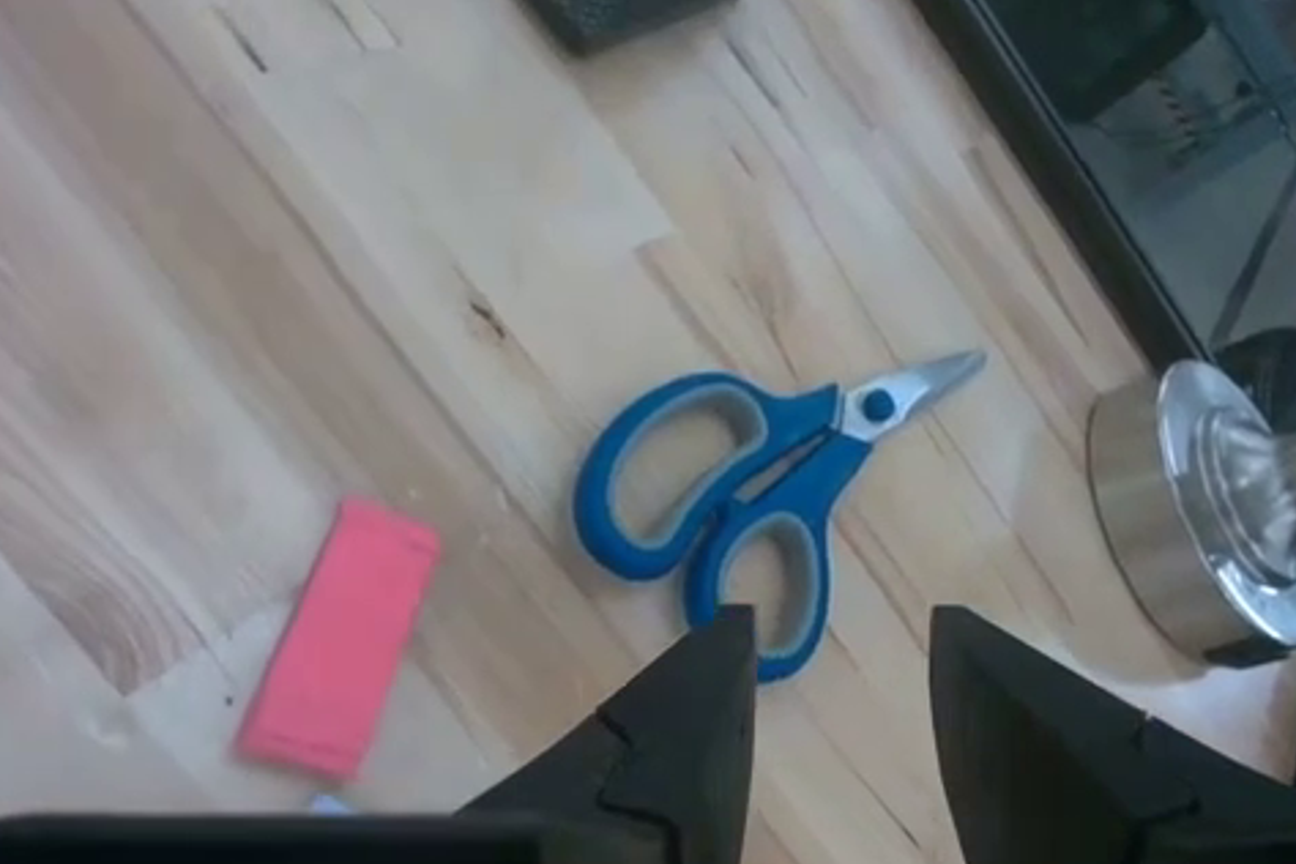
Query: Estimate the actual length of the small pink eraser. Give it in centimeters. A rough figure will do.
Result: Maybe 5 centimetres.
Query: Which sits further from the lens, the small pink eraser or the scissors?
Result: The scissors, I'd say.
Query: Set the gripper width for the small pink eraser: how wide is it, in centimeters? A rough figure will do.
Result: Roughly 2 centimetres.
